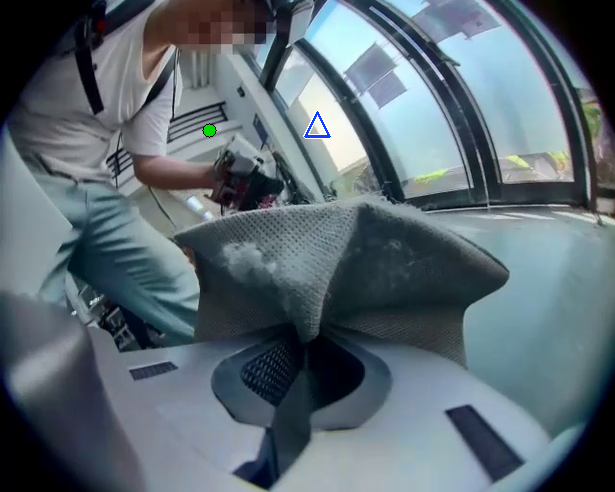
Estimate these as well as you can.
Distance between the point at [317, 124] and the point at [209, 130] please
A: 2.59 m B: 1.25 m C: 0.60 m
A
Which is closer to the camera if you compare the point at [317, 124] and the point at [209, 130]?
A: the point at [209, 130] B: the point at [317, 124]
B
